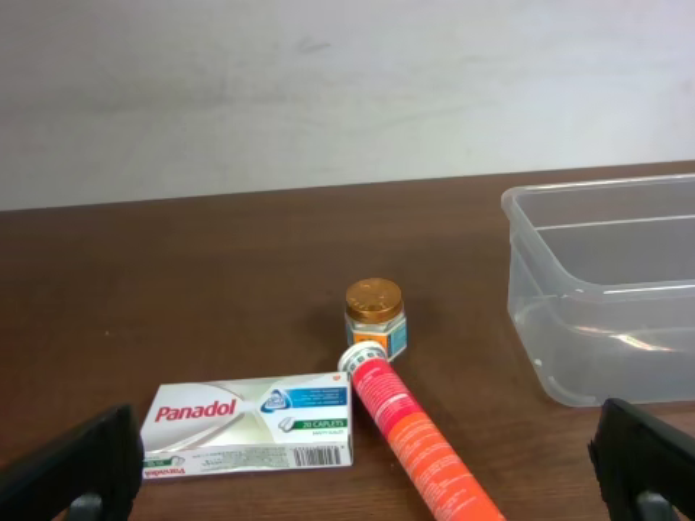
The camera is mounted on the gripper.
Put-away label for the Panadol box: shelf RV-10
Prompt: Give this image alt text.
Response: Medicine box, colourful tube, small jar and clear plastic tub on a brown table, seen from a gripper.

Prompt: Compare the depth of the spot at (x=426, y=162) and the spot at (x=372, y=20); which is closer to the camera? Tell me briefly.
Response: It's the spot at (x=372, y=20).

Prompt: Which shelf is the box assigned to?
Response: The box is assigned to shelf RV-10.

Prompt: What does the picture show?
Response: A Panadol box, a red and orange tube and a small jar with a brown lid sit on a dark wooden table beside an empty clear plastic container, with dark gripper fingers at the edges.

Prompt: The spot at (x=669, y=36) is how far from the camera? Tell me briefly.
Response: Roughly 53.1 cm from the viewpoint.

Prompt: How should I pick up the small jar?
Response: Grip it gently around the sides and keep it upright.

